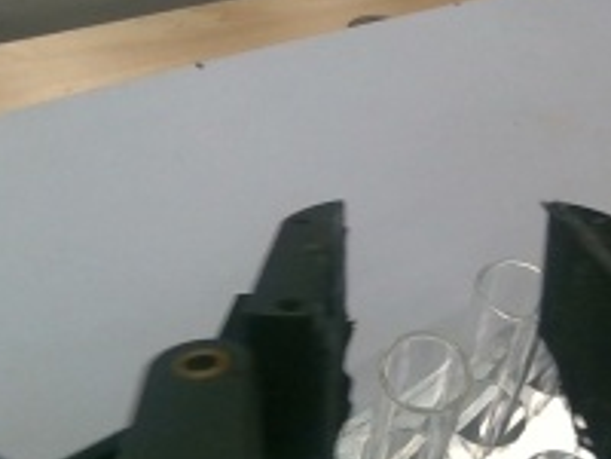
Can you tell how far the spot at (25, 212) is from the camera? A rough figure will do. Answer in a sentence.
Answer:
Relative to the camera, the spot at (25, 212) sits at a depth of 0.29m.
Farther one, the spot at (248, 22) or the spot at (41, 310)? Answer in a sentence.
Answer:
Checking the spot at (248, 22) against the spot at (41, 310), the farther from the camera turns out to be the spot at (248, 22).
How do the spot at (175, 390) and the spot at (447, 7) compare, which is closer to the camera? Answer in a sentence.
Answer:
Of the spot at (175, 390) and the spot at (447, 7), the shallower in depth is the spot at (175, 390).
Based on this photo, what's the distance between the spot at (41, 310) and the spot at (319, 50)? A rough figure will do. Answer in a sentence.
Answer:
From the spot at (41, 310) to the spot at (319, 50) it is 0.23m.
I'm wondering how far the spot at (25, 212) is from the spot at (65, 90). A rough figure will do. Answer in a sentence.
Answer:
The Euclidean distance from the spot at (65, 90) to the spot at (25, 212) measures 0.13m.
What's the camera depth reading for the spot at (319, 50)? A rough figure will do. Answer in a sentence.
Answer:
Measured from the camera, the spot at (319, 50) is 0.41m away.
